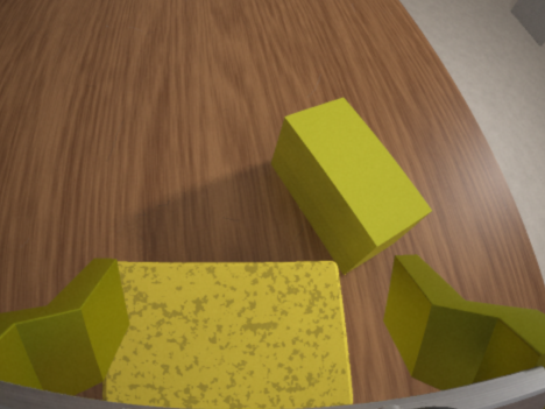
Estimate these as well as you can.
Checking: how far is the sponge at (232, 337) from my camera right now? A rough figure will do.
13 centimeters

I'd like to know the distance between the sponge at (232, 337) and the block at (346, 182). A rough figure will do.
9 centimeters

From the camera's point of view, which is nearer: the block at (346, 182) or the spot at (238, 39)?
the block at (346, 182)

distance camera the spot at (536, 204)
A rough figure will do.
136 centimeters

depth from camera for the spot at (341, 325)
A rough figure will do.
14 centimeters

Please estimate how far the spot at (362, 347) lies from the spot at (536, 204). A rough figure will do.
166 centimeters

